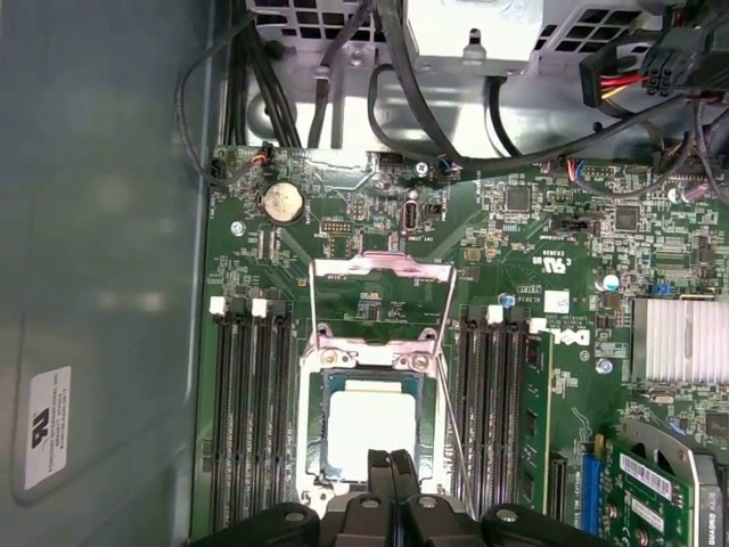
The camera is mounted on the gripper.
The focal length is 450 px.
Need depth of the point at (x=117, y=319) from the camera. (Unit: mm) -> ~158 mm
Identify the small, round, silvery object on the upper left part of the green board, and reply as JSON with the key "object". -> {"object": "coin cell battery"}
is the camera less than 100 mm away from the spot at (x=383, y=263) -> no
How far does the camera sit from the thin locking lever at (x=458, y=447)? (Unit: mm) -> ~231 mm
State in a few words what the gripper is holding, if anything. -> Nothing that can be seen
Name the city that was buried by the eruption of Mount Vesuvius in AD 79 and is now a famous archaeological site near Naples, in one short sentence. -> The city was Pompeii.
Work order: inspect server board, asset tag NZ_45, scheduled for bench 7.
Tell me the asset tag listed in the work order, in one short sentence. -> The asset tag is NZ_45.
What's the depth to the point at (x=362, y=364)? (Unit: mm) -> ~230 mm
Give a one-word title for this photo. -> Motherboard
